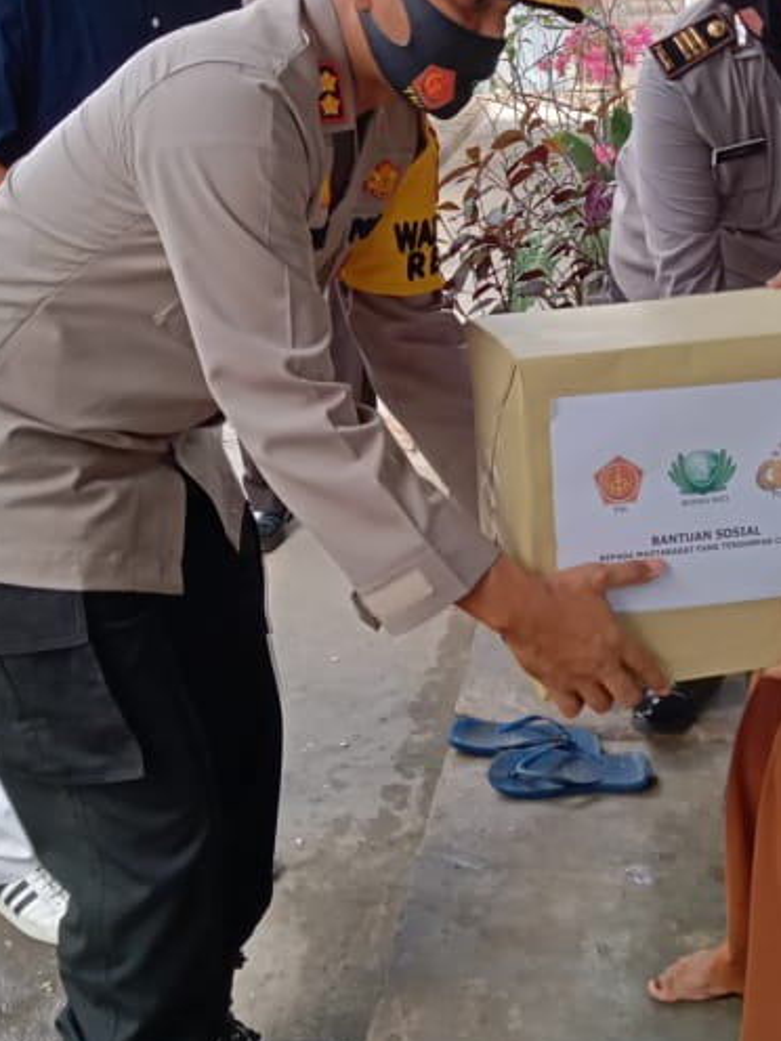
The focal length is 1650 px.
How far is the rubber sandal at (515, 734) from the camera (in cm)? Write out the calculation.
Opposite edges: (448, 742), (603, 740)
Real size ~ 29.0 cm
Apparent size = sqrt((603 - 448)**2 + (742 - 740)**2) = 155 px
Depth = focal length * real size / apparent size = 1650 * 29.0 / 155 = 308.7 cm
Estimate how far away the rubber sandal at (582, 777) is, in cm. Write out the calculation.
Opposite edges: (487, 778), (653, 768)
Real size ~ 29.6 cm
Apparent size = sqrt((653 - 487)**2 + (778 - 768)**2) = 166 px
Depth = focal length * real size / apparent size = 1650 * 29.6 / 166 = 294.2 cm
